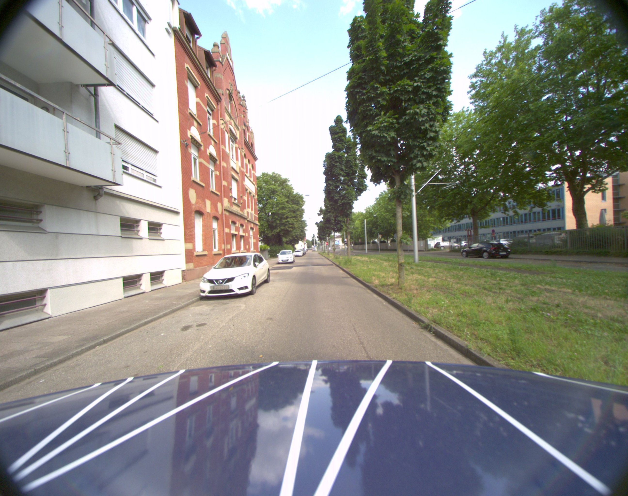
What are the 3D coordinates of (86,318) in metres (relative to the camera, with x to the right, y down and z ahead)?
(-6.03, 1.79, 5.81)

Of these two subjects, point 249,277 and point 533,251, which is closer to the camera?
point 249,277

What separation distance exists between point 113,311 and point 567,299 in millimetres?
12303

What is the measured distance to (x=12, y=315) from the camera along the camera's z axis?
16.0 feet

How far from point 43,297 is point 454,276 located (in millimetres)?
13469

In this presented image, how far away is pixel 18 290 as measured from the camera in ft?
15.9

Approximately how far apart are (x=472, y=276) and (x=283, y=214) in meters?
35.0

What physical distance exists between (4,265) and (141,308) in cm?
283

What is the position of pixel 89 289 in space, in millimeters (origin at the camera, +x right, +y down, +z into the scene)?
(-6518, 1132, 6363)

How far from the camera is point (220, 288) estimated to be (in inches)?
264

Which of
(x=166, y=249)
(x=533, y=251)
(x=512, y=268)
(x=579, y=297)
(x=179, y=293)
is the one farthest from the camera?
(x=533, y=251)

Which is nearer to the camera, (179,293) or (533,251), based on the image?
(179,293)

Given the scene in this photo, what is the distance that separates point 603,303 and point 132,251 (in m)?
13.6

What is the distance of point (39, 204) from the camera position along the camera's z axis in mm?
5293

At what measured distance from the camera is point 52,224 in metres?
5.54

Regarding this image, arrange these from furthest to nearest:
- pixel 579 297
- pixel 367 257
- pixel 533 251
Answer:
pixel 367 257, pixel 533 251, pixel 579 297

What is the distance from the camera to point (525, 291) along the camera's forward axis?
6.49 meters

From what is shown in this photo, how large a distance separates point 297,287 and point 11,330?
755 cm

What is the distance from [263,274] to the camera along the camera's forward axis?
9.54 metres

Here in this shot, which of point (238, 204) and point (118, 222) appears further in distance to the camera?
point (238, 204)

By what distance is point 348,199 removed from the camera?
50.7ft

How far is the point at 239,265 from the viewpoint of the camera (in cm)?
1035

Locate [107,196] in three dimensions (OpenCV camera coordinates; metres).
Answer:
(-6.57, -1.70, 6.98)
